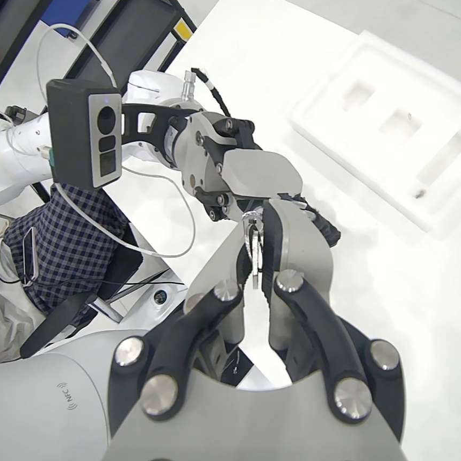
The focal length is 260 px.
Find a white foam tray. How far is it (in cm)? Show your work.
Position in the image: (425, 141)
Opposite edges: (365, 183), (448, 76)
Size in the image = sqrt((448 - 365)**2 + (183 - 76)**2) = 135 px
Actual size ~ 21.5 cm
Depth = focal length * actual size / size in the image = 260 * 21.5 / 135 = 41.4 cm
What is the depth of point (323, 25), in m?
0.498
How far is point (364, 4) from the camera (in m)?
1.123
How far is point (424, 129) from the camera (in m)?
0.405
